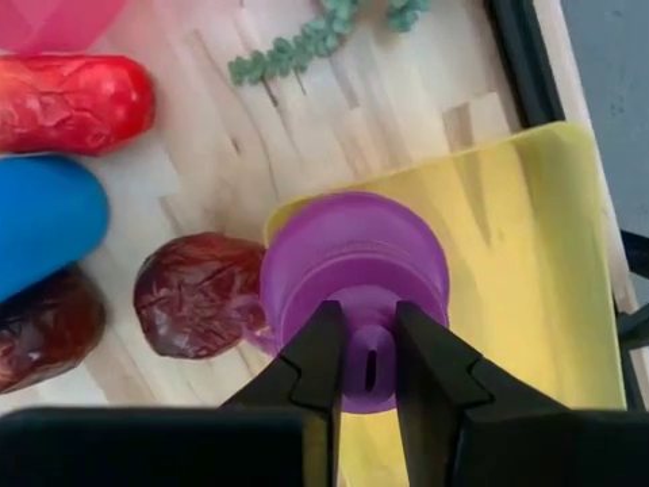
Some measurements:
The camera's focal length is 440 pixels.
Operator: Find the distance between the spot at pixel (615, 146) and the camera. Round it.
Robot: 113 centimetres
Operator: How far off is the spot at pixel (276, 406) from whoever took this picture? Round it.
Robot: 6 centimetres
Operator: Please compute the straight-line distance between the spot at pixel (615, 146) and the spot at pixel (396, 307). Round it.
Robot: 129 centimetres
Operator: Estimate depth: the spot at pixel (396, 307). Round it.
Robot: 10 centimetres
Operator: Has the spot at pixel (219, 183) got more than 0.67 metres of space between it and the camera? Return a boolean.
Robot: false
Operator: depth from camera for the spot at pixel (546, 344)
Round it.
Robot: 33 centimetres
